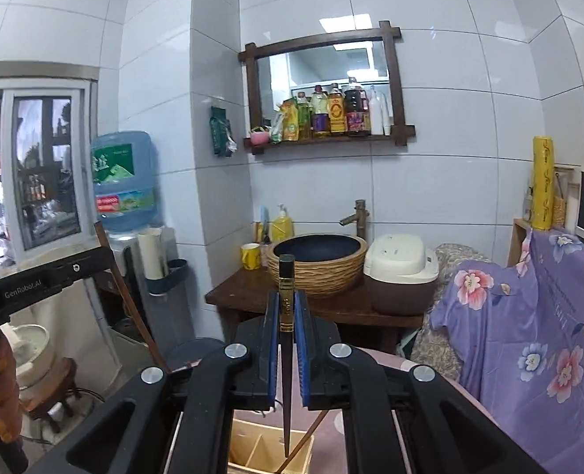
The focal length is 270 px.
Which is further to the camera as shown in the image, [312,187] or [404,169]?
[312,187]

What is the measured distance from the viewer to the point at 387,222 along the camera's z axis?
45.56 inches

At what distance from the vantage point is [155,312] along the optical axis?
95.1 cm

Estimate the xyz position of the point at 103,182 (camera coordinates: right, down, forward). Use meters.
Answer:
(-0.692, -0.196, 0.808)

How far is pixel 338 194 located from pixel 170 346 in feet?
3.311

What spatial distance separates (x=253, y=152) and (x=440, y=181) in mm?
871

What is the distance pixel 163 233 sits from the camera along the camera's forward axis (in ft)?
3.317

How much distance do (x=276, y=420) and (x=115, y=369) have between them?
108.1 centimetres

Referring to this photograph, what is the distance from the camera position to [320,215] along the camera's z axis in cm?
125.4

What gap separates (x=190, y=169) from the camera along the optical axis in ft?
3.123

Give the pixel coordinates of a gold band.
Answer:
(286, 297)

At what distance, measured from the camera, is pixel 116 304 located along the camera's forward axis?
0.960 meters

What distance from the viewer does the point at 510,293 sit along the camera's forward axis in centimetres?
62.3

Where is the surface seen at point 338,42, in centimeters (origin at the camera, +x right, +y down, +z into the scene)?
(21.2, -86.4, 97.3)

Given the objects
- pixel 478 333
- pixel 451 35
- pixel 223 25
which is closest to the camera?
pixel 478 333

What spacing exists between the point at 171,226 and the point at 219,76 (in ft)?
2.280

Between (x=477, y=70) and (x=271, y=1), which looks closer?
(x=477, y=70)

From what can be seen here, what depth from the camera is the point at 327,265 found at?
853 millimetres
